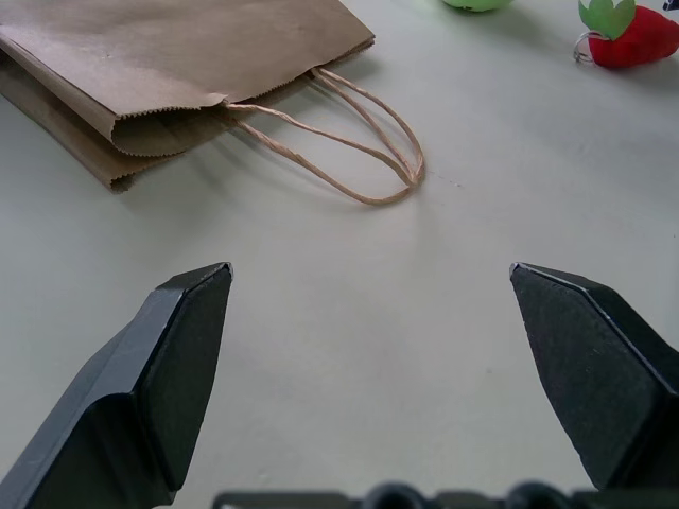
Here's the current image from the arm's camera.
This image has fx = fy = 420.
**Question:** How far from the camera would you say the green leaf located at (605, 16) is? Give it in cm.
**Answer:** The green leaf located at (605, 16) lies at roughly 30.3 cm from the camera.

**Question:** For point (632, 382) and point (119, 124), which is farther from the camera?
**Answer:** Of point (632, 382) and point (119, 124), the one farther from the camera is point (119, 124).

**Question:** Is point (181, 59) nearer to the point the photo was taken from than point (270, 466)?
**Answer:** no

**Question:** Tell me the distance from the viewpoint to point (48, 34). Give it in cm.
**Answer:** Point (48, 34) is at a depth of 18.5 cm.

**Question:** What's the camera's distance to point (61, 59)? Give it in cm.
**Answer:** The camera sees point (61, 59) at a depth of 17.5 cm.

**Question:** Tell me the distance from the viewpoint to point (106, 238). Give it in cm.
**Answer:** Point (106, 238) is at a depth of 16.0 cm.

